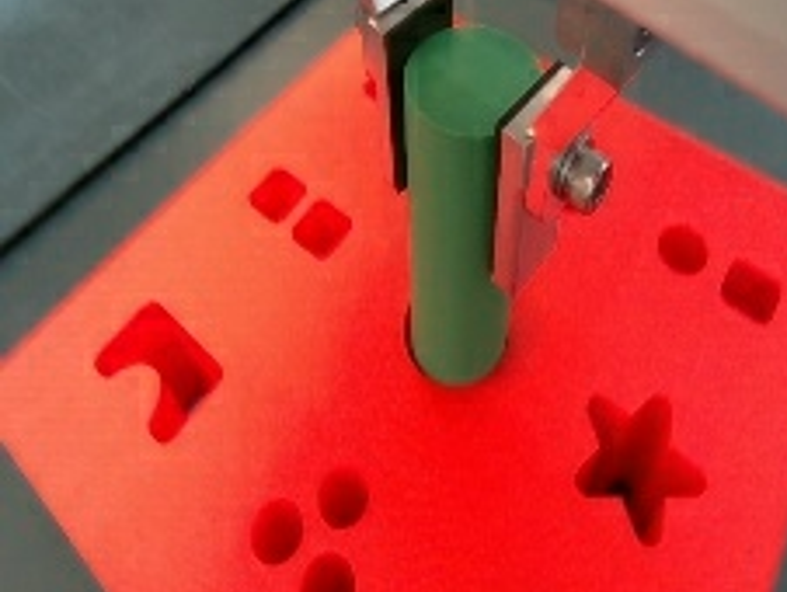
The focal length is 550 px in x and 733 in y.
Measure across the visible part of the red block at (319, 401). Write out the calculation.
True size ~ 24.1 cm
Opposite edges: (47, 324), (784, 534)
Size in pixels = sqrt((784 - 47)**2 + (534 - 324)**2) = 766 px
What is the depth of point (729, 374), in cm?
17.3
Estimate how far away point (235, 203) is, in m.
0.213
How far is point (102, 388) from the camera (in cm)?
17.7
